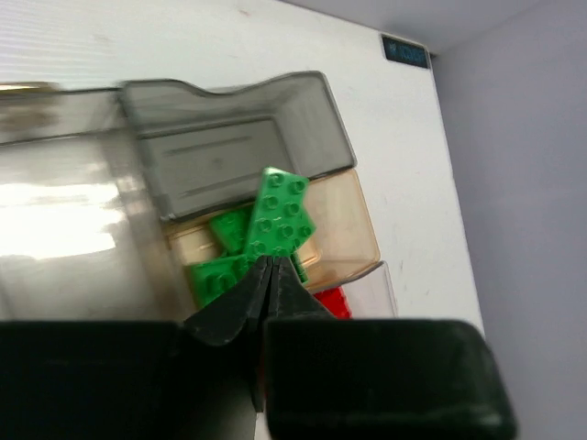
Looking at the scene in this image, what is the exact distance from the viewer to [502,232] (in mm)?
539

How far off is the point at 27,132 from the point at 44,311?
0.337 ft

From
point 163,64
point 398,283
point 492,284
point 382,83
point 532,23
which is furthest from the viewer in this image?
point 492,284

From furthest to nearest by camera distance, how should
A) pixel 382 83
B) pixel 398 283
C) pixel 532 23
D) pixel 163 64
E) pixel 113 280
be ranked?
pixel 532 23, pixel 382 83, pixel 398 283, pixel 163 64, pixel 113 280

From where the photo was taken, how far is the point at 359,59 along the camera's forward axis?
41.6 cm

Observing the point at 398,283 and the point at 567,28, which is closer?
the point at 398,283

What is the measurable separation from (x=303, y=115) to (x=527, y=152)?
1.247 feet

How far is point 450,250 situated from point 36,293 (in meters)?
0.466

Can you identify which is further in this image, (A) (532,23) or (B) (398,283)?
(A) (532,23)

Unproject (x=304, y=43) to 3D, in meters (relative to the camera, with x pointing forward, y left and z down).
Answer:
(0.362, -0.018, -0.182)

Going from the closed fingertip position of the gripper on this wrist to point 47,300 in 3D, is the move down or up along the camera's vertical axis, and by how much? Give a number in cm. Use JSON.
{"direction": "down", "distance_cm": 2.8}

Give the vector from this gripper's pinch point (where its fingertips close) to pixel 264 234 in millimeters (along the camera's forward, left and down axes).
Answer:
(90, 9, -10)

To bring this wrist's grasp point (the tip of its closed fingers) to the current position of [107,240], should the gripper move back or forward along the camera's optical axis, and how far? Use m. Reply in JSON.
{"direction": "forward", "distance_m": 0.081}

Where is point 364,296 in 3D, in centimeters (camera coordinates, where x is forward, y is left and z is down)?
(37.3, -8.1, 7.6)

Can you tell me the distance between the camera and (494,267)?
55.3cm

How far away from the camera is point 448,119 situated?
1.885 feet

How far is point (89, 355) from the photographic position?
3.2 cm

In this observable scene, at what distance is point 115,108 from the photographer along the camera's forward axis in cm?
19.3

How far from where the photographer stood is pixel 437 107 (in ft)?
1.692

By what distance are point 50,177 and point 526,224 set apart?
57.2 cm

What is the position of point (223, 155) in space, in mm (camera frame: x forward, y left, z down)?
(288, 51, -54)

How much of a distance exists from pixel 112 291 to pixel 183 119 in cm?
13.1

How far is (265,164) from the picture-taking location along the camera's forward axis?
12.27 inches

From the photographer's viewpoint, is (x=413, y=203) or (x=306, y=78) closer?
(x=306, y=78)

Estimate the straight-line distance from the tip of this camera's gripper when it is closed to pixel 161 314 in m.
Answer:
0.133

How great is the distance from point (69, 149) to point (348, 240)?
216mm

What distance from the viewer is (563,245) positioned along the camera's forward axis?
485 mm
